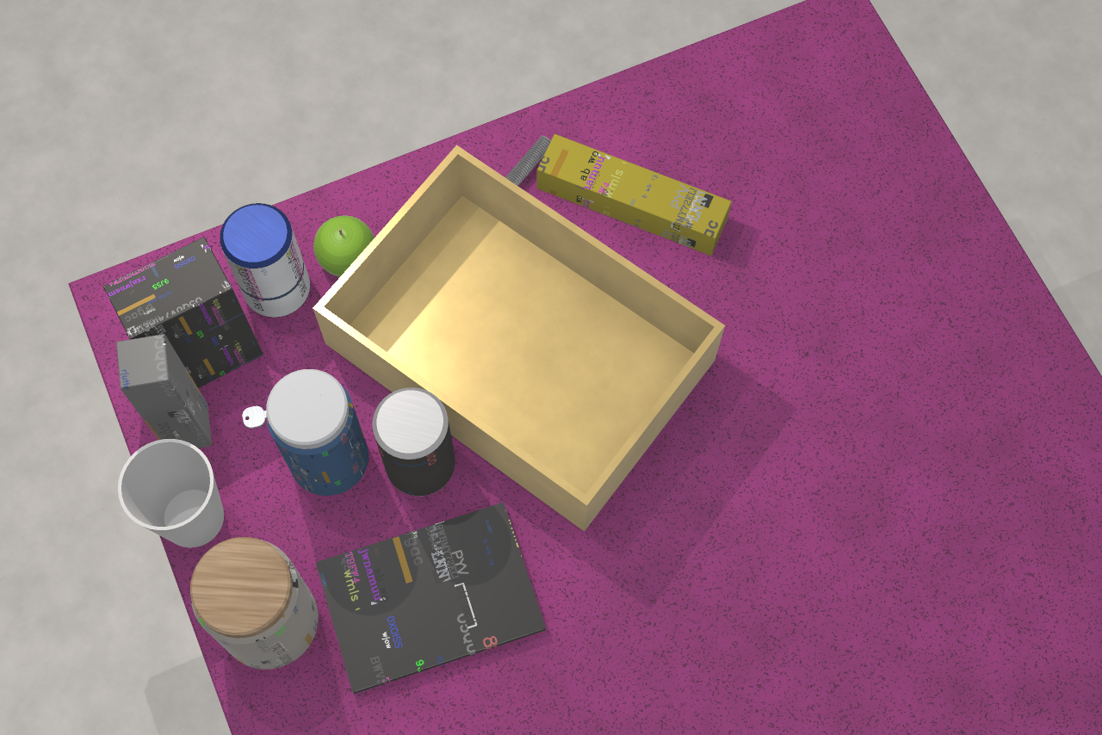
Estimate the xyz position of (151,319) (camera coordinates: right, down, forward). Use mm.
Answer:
(-346, -41, 1294)

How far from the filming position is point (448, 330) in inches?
57.45

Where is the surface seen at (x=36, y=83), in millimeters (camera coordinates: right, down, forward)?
(-832, -460, 2420)

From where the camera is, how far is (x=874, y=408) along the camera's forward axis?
1.436m

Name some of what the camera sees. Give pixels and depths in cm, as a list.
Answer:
- jar (317, 431): 126.6 cm
- key (254, 416): 142.6 cm

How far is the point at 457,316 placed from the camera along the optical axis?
146.5 centimetres

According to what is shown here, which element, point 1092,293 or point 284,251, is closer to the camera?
point 284,251

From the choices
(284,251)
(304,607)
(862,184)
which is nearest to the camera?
(304,607)

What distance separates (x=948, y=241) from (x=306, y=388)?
663mm

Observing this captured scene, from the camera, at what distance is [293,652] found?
1316 mm

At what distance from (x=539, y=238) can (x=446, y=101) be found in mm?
998

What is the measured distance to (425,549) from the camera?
1.371 meters

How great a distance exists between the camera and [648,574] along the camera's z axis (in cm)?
137.6

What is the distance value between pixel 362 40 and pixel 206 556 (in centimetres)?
140.4

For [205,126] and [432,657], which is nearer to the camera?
[432,657]

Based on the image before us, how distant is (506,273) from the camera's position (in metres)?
1.482

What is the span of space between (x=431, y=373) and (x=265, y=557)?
28.7 cm

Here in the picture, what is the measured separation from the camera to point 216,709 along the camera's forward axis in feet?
6.765
